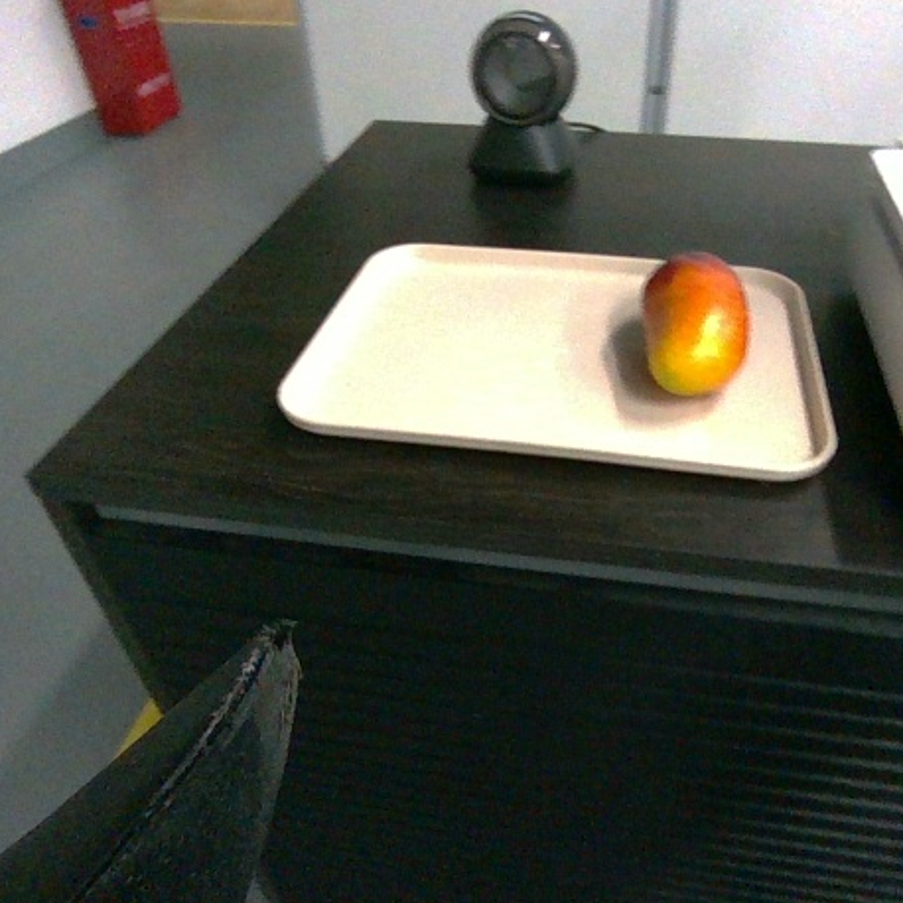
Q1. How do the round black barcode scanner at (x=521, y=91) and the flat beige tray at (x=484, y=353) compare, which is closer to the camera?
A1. flat beige tray

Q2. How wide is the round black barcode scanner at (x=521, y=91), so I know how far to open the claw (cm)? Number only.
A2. 8.3

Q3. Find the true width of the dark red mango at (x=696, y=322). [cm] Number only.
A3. 5.9

